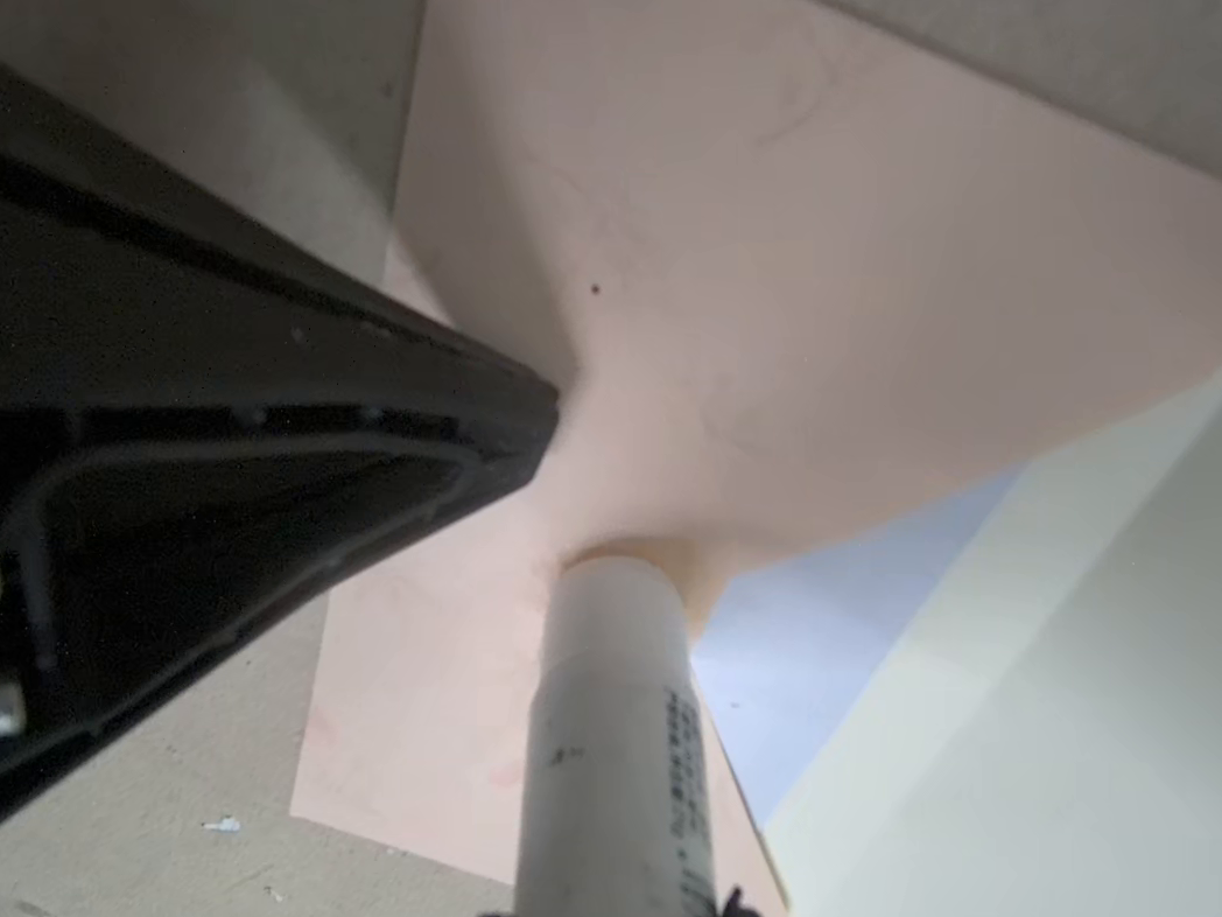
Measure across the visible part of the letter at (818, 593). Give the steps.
Actual size: about 2.4 cm
Edges: (778, 564), (892, 648)
Size in pixels = sqrt((892 - 778)^2 + (648 - 564)^2) = 142 px
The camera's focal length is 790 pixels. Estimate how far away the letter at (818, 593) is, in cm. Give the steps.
Depth = focal length * actual size / size in pixels = 790 * 2.4 / 142 = 13.4 cm
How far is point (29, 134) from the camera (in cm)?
6.6
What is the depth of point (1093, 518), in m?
0.115
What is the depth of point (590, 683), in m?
0.106
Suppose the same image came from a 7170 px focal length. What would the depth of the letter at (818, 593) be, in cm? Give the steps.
Depth = focal length * actual size / size in pixels = 7170 * 2.4 / 142 = 121.2 cm
